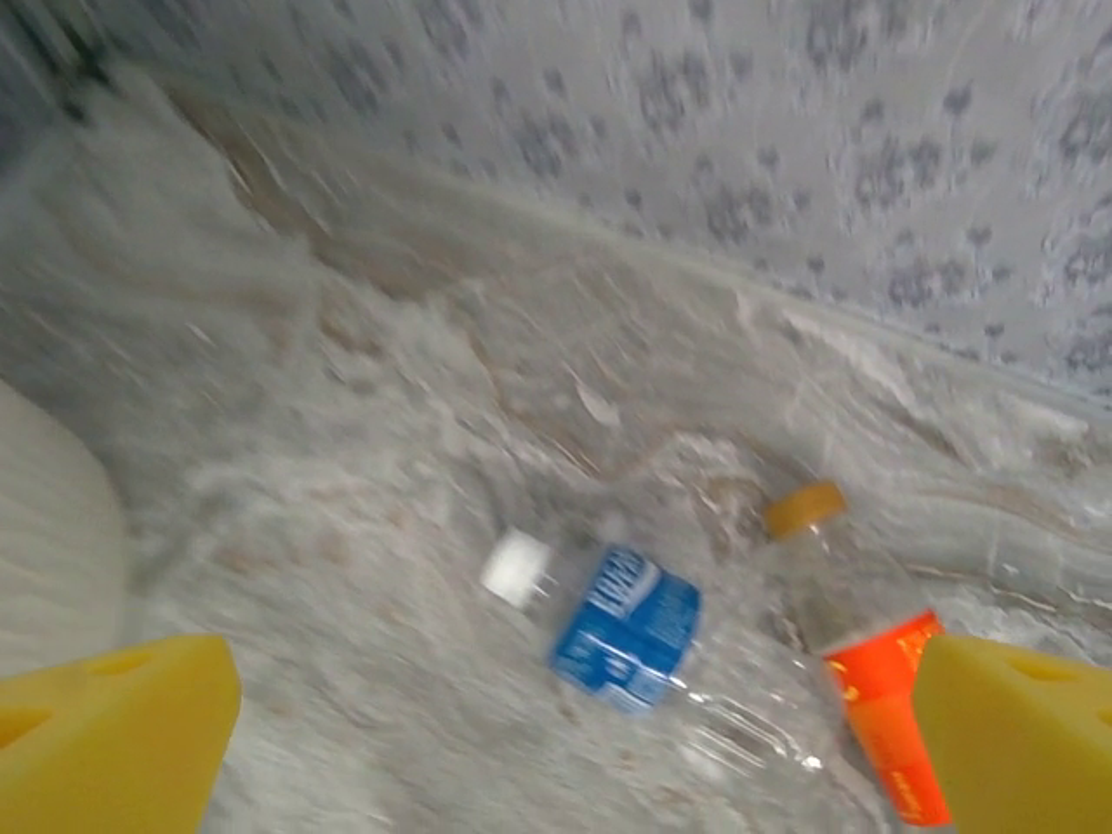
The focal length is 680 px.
Determine the physical width of the blue label. 0.045 m
So how far away from us is the orange-label bottle in this picture? 0.296 m
Looking at this photo, what's the depth of the blue label? 0.275 m
Length of the straight line joining the orange-label bottle near column 874, row 669 and the blue label near column 628, row 638? 0.114 m
